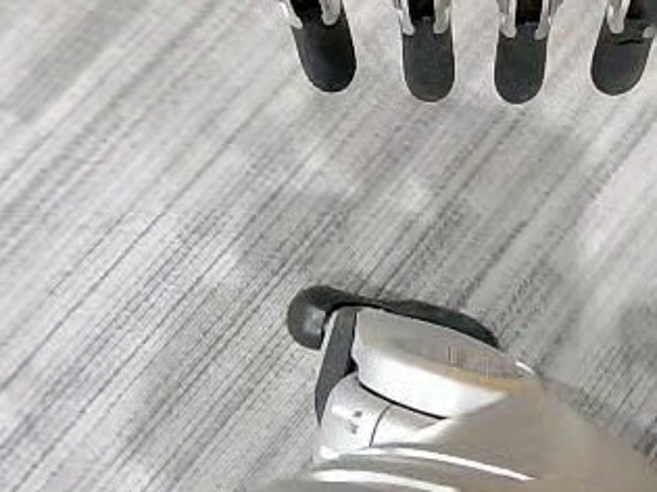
What is the depth value of the point at (265, 38) in metres? Leave out the unit.
0.568
What is the distance between the camera and the point at (439, 140) in metres? Leave out the unit.
0.548
the depth at the point at (545, 103) in metres? Leave out the unit.
0.540
I need to know: is the point at (157, 403) over 1 m from the camera? (Y/N)
N
I want to know how far the point at (113, 105) is from the camera. Give it in metres. Leave out the unit.
0.583
Checking: how far is the point at (192, 249) from my camera right now in metres? Leave out the unit.
0.571
Give me the direct distance from the point at (157, 403) to the point at (192, 249). Give it in metres. Leave out the unit.
0.128
what is distance of the point at (40, 263) to the camera
Give it in metres. Leave out the unit.
0.587
